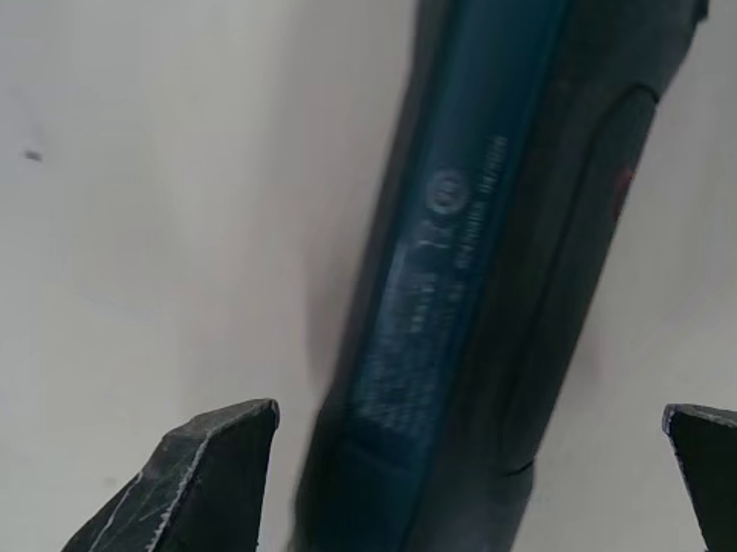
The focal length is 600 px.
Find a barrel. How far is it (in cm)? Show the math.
Pixel: (467, 323)
Opposite edges: (353, 294), (576, 349)
Size in pixels = √((576 - 353)² + (349 - 294)²) = 230 px
Physical size ≈ 3.3 cm
Depth = focal length × physical size / size in pixels = 600 × 3.3 / 230 = 8.6 cm
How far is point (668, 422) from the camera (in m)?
0.10
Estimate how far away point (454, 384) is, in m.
0.08
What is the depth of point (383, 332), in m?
0.08
